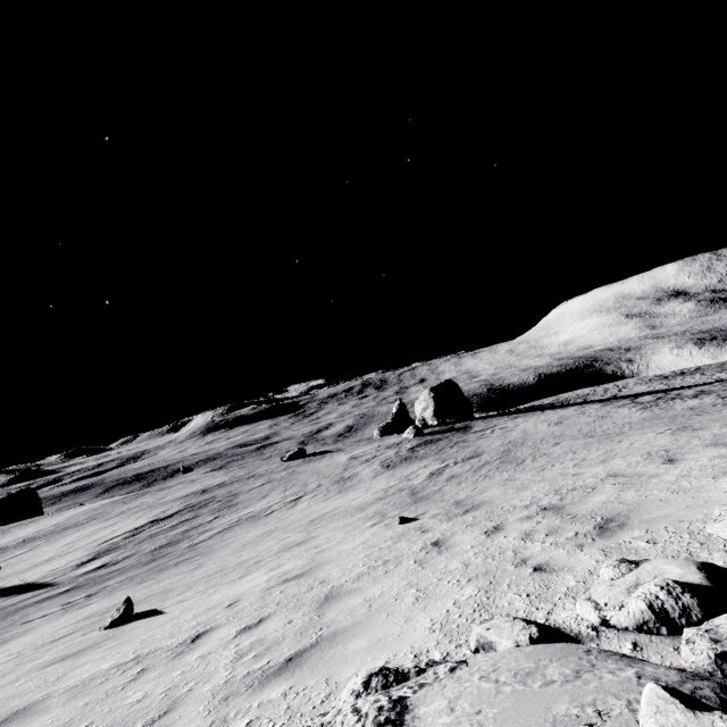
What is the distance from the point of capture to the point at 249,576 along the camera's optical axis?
9.34 meters

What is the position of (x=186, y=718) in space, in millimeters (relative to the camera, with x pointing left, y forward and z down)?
(1587, 3266, 3189)

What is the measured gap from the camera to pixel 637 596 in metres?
2.46

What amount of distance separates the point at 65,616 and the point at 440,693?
14218 mm

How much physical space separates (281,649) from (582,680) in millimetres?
3660

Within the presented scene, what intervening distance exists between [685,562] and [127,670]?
679cm

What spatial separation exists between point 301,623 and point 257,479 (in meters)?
32.4

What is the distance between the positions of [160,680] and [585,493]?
23.7 feet

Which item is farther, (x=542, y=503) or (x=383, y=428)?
(x=383, y=428)

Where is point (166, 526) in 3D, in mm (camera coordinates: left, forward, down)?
(13284, 24500, 10987)

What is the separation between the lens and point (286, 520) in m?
16.8

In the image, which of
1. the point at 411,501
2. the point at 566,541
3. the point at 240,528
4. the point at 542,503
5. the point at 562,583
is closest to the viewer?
the point at 562,583

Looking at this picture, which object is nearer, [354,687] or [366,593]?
[354,687]

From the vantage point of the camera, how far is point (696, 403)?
16.9 m

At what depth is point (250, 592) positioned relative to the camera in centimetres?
753

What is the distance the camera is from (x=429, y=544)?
22.0 feet

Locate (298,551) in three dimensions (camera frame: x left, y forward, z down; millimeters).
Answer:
(1919, 10680, 5523)

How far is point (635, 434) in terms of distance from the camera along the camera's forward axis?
1241 centimetres

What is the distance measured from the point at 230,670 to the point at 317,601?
66.4 inches

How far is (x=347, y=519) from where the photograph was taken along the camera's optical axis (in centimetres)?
1334

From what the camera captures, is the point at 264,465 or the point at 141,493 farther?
the point at 141,493

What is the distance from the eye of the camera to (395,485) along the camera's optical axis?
17453 mm

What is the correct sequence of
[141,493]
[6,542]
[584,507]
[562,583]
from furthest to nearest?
1. [141,493]
2. [6,542]
3. [584,507]
4. [562,583]
